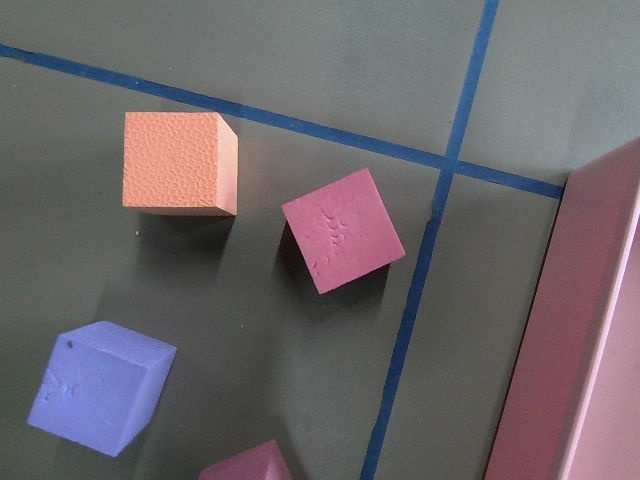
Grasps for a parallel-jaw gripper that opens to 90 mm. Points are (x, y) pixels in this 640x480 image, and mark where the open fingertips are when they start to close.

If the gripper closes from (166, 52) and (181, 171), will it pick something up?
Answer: No

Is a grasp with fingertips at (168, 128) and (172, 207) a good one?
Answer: No

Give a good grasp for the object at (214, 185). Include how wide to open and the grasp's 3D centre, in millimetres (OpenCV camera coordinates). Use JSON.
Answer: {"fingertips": [[176, 106], [185, 230]], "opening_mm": 86, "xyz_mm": [-97, -49, 320]}

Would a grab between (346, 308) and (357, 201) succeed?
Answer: No

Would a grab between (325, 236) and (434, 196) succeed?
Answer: No

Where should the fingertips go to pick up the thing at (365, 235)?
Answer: [[287, 256], [396, 208]]

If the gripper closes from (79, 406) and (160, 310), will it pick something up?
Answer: No

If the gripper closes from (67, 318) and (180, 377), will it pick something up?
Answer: Yes

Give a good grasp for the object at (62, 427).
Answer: [[69, 321], [170, 395]]

